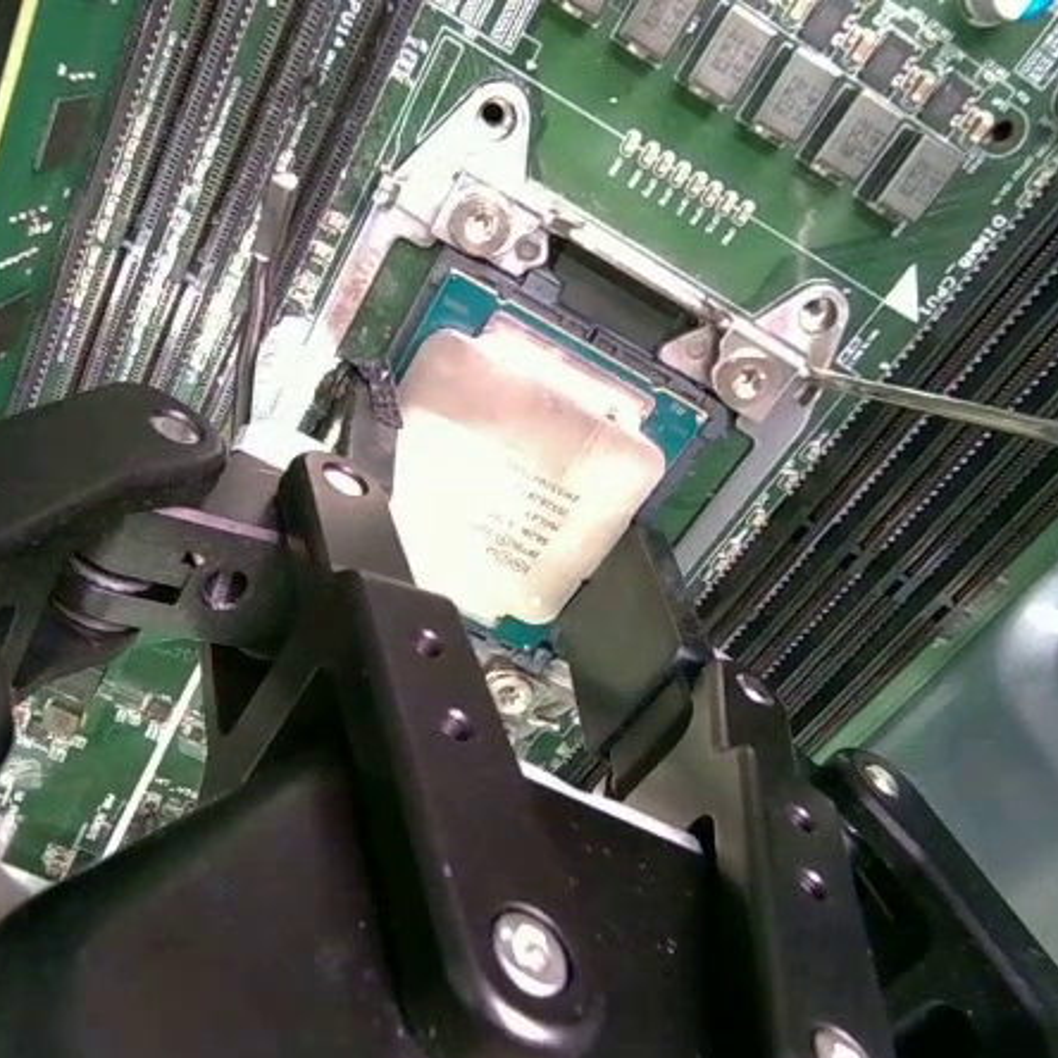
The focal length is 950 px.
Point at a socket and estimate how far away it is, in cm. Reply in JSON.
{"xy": [584, 296], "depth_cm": 14.3}
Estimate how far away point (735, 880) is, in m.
0.087
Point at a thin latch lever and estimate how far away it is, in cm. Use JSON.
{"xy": [1002, 420], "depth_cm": 10.7}
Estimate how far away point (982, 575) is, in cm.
16.2
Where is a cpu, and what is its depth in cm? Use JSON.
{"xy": [525, 489], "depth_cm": 15.3}
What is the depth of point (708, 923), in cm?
8.6
